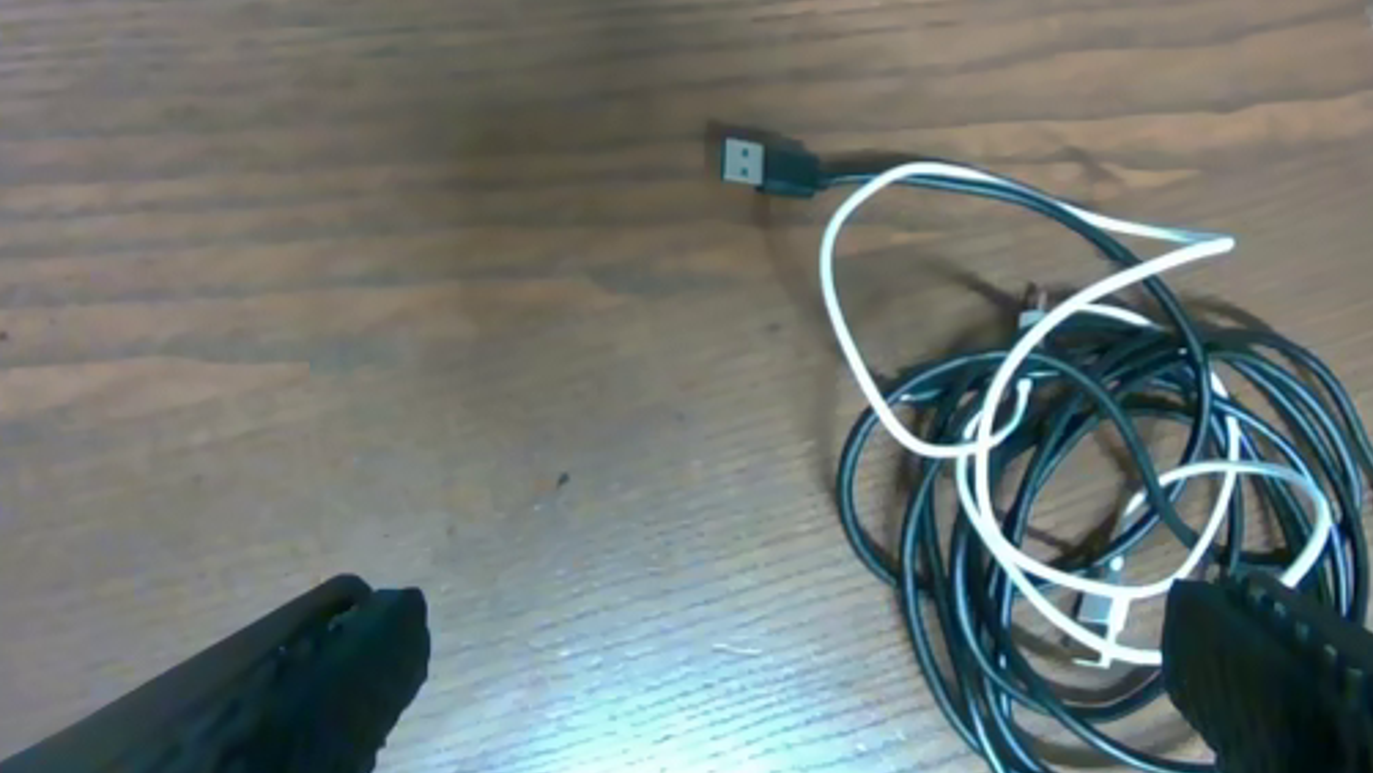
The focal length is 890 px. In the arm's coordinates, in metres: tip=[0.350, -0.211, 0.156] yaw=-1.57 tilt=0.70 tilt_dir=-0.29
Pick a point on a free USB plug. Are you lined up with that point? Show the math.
Free USB plug: pixel (749, 163)
Spot straight below the gripper: (657, 552)
Gap right in the image ≈ 0.022 m
Gap up in the image ≈ 0.114 m
Image right, in the arm's axes = (cos(yaw), sin(yaw)) = (cos(-1.57), sin(-1.57)) = (0.001, -1.000)
Image up, in the arm's axes = (-sin(yaw), cos(yaw)) = (1.000, 0.001)
Move = gap right × image right + gap up × image up = 0.022 × (0.001, -1.000) + 0.114 × (1.000, 0.001) = (0.114, -0.022) m
Goal = tip + move = (0.350, -0.211) + (0.114, -0.022) = (0.464, -0.233) m
Distance to move = √(0.114² + (-0.022)²) = 0.116 m
Lined up (within 0.02 m)? 0.116 ≥ 0.02, so no
